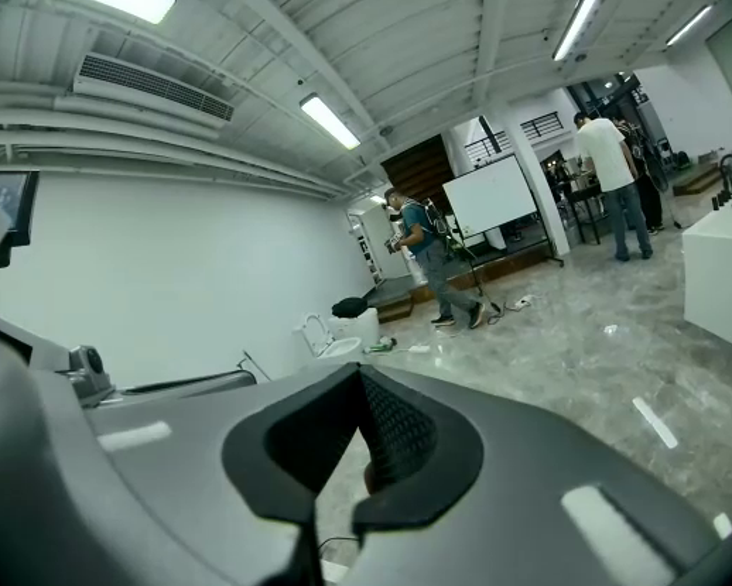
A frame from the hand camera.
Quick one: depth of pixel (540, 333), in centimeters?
Close to 129.7 cm.
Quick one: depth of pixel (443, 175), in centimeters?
Close to 314.5 cm.
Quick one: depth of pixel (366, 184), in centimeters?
Close to 383.5 cm.
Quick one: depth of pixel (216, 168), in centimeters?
Close to 175.8 cm.
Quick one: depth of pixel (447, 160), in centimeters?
Close to 298.7 cm.
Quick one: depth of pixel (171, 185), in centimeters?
Close to 138.0 cm.
